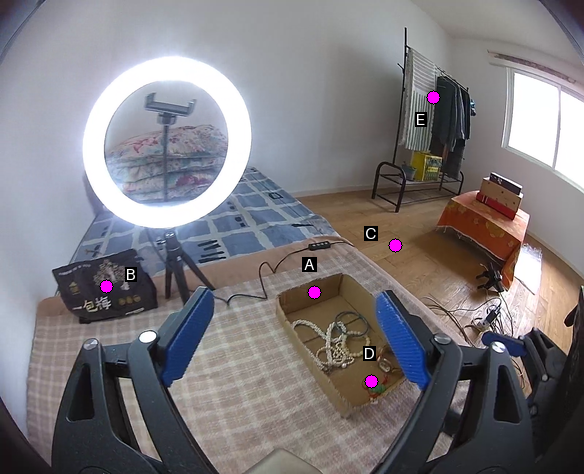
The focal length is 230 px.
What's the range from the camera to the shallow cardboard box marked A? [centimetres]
Maybe 46.2 centimetres.
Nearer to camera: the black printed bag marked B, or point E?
The black printed bag marked B.
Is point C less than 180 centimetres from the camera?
Yep.
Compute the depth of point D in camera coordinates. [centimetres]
About 30.1 centimetres.
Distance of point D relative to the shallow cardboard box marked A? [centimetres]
approx 22.3 centimetres
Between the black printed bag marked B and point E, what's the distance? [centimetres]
approx 259.6 centimetres
